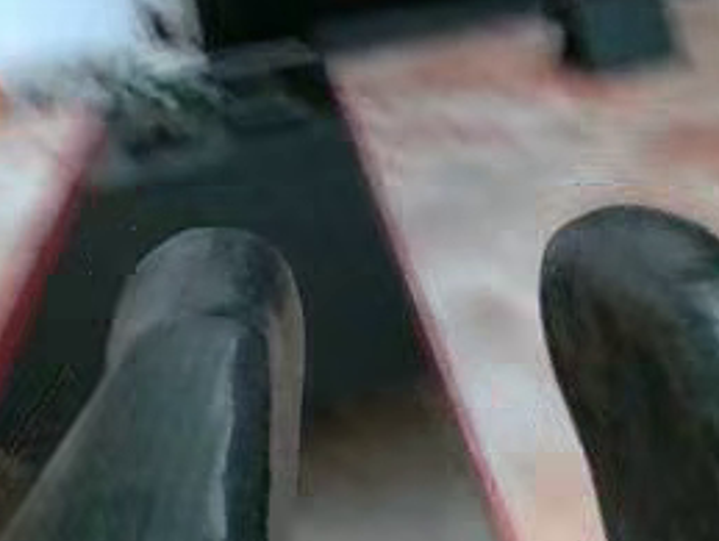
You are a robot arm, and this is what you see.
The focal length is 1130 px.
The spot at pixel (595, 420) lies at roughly 0.094 meters from the camera.
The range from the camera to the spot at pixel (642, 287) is 0.083 meters.
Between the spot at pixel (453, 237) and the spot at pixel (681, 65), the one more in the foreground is the spot at pixel (453, 237).
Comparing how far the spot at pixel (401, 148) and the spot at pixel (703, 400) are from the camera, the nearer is the spot at pixel (703, 400).
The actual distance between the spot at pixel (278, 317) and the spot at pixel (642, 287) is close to 0.028 meters.
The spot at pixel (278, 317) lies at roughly 0.088 meters from the camera.
